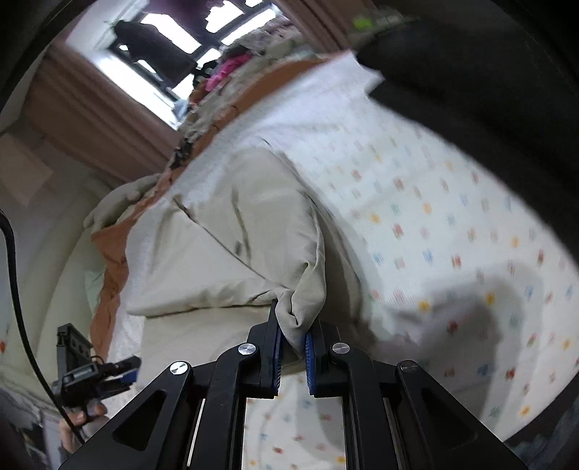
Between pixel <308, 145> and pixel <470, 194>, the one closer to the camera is pixel <470, 194>.
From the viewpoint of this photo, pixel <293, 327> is 9.5 cm away.
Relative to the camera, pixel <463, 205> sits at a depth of 13.4 cm.
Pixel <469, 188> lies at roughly 13.4 cm from the camera.
